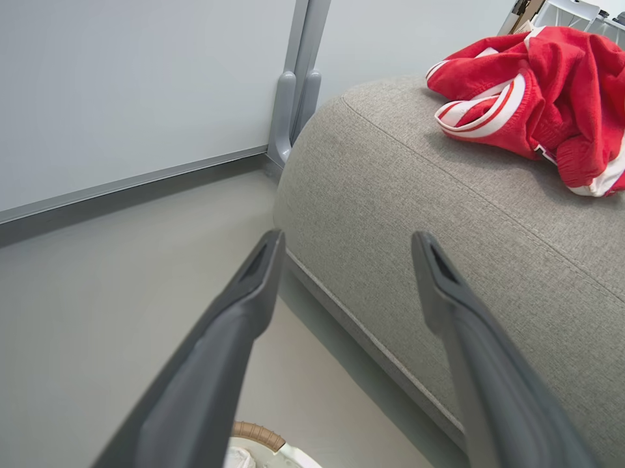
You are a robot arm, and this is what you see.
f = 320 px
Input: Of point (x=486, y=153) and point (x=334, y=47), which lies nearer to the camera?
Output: Point (x=486, y=153)
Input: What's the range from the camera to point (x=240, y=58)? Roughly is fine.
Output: 51 centimeters
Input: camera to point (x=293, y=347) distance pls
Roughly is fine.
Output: 47 centimeters
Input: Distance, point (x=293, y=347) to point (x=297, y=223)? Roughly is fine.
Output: 19 centimeters
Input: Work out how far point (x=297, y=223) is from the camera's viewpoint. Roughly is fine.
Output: 41 centimeters
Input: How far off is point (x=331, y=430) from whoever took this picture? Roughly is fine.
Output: 41 centimeters
